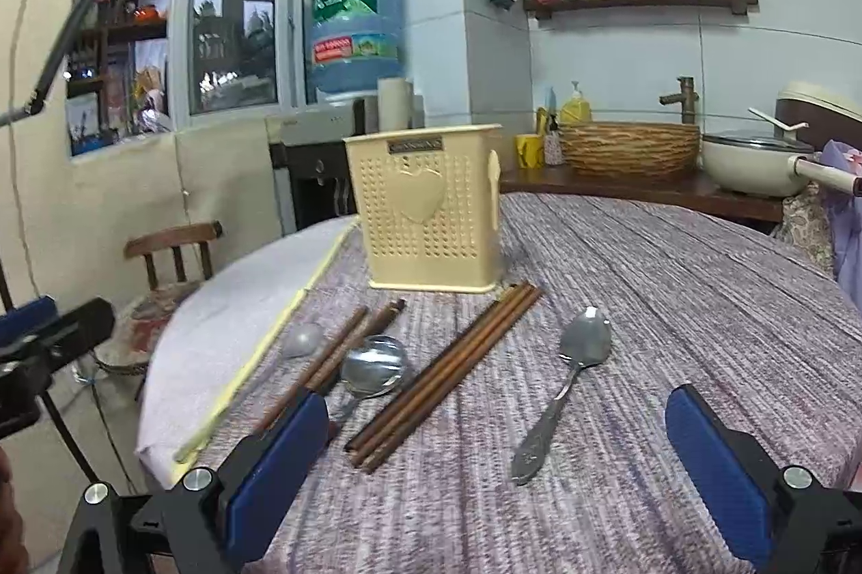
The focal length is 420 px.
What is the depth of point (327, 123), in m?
0.964
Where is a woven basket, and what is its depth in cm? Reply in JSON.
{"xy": [597, 147], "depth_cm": 93.1}
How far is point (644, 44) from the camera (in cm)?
114.0
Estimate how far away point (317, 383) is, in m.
0.260
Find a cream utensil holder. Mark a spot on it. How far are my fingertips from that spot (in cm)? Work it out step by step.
Where the fingertips would meet: pixel (497, 385), depth: about 12.9 cm
Cream utensil holder: pixel (426, 190), depth: about 37.1 cm
Forward = object depth - fingertip depth = 37.1 - 12.9 = 24.2 cm
Right of the fingertips: about -6.2 cm
Down from the fingertips: about -10.8 cm
Total distance = sqrt(forward^2 + right^2 + down^2) = sqrt(24.2^2 + (-6.2)^2 + (-10.8)^2) = 27.2 cm
